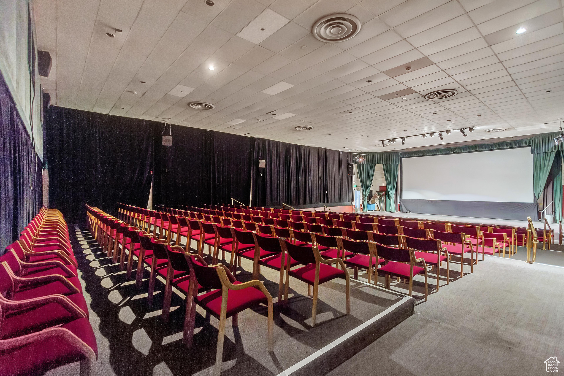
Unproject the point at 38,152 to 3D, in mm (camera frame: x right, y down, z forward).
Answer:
(-5463, -791, 5738)

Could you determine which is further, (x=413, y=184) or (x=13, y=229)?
(x=413, y=184)

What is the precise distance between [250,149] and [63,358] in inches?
451

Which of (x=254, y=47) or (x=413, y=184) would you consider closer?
(x=254, y=47)

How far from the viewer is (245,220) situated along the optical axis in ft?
19.5

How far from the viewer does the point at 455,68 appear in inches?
190

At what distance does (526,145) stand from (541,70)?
30.2 feet

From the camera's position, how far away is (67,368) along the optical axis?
1.63m

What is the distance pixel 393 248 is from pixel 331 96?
454cm

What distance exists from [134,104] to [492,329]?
8.52 m

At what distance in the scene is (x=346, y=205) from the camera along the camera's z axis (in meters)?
16.9

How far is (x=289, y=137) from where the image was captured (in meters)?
11.7

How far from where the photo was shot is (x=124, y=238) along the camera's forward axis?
350 centimetres

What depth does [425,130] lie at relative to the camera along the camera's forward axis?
9.98 meters

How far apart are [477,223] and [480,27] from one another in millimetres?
6369

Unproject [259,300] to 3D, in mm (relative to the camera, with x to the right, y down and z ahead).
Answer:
(-169, 846, 1931)

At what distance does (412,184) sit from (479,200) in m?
3.63

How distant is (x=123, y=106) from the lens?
736 centimetres

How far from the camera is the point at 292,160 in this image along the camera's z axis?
14086 millimetres

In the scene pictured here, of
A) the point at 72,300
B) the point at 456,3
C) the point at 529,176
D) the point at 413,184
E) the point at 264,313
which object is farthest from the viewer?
the point at 413,184

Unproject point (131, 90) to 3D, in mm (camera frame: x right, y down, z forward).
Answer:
(-3575, -2318, 6066)

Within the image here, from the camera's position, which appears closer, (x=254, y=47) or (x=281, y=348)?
(x=281, y=348)

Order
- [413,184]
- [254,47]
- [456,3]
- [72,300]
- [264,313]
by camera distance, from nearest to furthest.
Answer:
[72,300], [264,313], [456,3], [254,47], [413,184]
